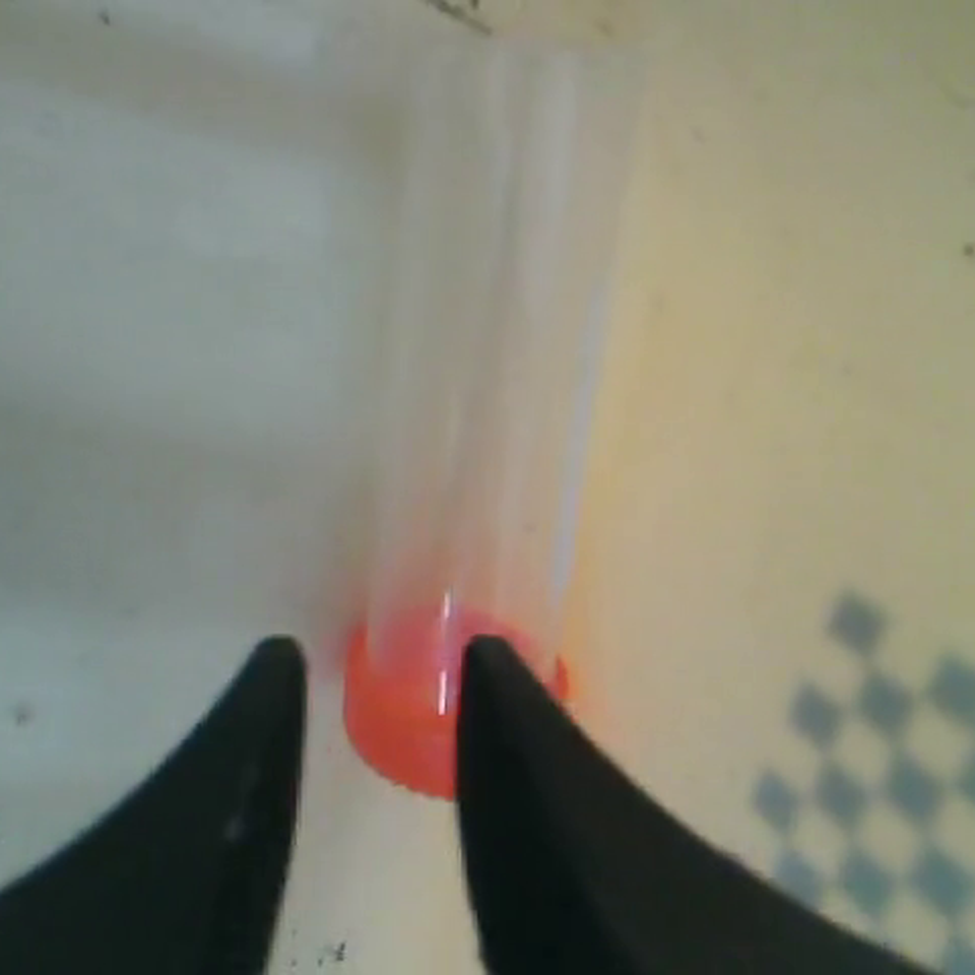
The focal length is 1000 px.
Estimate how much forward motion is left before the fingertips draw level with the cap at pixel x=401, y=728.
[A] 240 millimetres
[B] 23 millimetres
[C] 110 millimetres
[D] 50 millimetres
B

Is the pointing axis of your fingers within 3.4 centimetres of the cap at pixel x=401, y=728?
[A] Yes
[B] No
A

